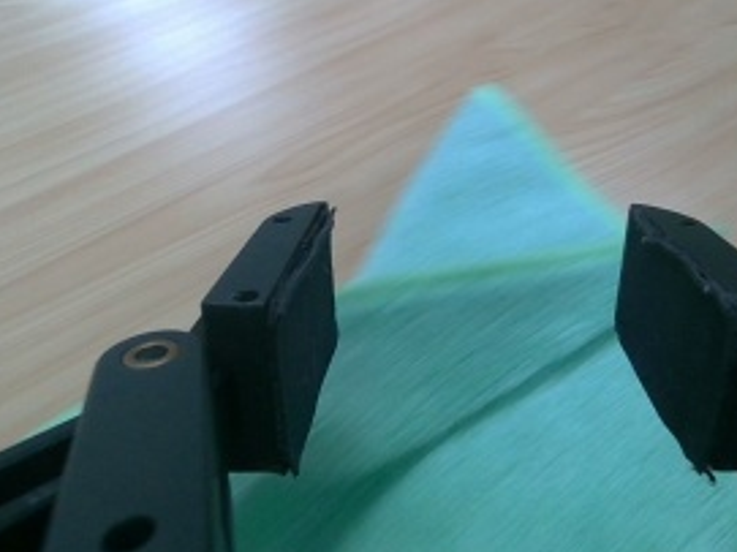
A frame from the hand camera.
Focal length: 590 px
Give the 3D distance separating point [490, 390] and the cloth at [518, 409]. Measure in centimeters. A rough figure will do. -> 1
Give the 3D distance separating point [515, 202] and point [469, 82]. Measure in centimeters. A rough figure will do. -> 8
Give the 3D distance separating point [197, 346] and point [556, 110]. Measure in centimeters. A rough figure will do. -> 24
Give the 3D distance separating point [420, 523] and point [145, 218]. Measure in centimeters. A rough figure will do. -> 16
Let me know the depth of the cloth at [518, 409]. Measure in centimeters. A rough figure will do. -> 20
